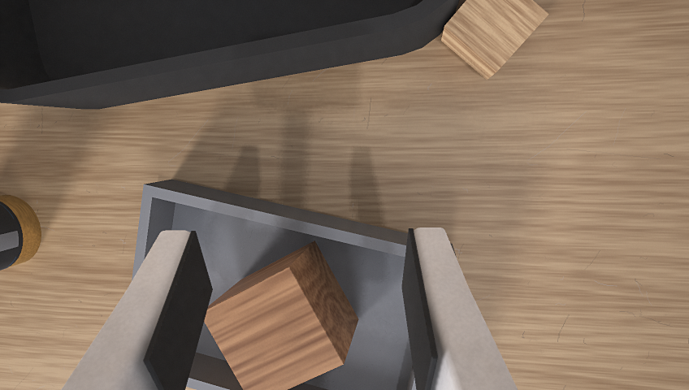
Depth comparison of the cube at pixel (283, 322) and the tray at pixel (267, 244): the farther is the tray.
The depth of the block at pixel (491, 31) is 21.7 centimetres.
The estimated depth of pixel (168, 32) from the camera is 27.7 centimetres.
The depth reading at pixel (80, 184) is 30.4 centimetres.
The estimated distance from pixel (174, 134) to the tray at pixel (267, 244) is 9.4 centimetres.
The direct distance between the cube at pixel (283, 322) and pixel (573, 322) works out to 16.9 centimetres.
